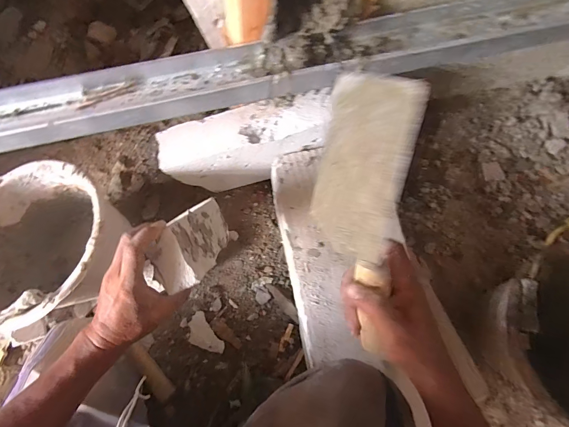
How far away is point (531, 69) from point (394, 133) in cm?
71.0

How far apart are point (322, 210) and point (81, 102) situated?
356 millimetres

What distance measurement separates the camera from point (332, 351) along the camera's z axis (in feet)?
1.795

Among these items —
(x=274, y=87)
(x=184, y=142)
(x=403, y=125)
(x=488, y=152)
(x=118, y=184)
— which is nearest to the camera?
(x=403, y=125)

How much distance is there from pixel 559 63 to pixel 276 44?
2.153 ft

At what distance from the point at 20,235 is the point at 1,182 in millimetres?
114

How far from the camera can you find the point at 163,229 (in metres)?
0.362

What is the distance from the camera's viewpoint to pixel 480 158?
776 mm

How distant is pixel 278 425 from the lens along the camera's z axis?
0.349m

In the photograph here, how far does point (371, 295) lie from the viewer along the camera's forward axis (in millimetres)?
312

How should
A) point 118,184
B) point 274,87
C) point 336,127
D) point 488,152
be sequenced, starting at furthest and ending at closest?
point 488,152 → point 118,184 → point 274,87 → point 336,127

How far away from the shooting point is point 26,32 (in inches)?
30.64

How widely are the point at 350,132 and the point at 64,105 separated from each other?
383mm

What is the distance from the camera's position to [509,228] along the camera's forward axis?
2.462ft

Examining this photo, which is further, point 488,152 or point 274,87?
point 488,152

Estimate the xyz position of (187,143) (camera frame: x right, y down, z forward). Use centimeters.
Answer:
(-16.7, -12.0, 55.6)

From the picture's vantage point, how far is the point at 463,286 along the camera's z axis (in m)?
0.716

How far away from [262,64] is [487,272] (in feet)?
1.958

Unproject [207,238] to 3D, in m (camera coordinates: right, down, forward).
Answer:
(-0.106, 0.034, 0.441)

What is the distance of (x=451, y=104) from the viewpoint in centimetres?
76.0

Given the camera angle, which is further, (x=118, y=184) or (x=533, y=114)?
(x=533, y=114)

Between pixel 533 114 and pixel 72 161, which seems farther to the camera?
pixel 533 114

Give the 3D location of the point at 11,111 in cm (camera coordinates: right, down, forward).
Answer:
(-36.4, -13.6, 40.7)
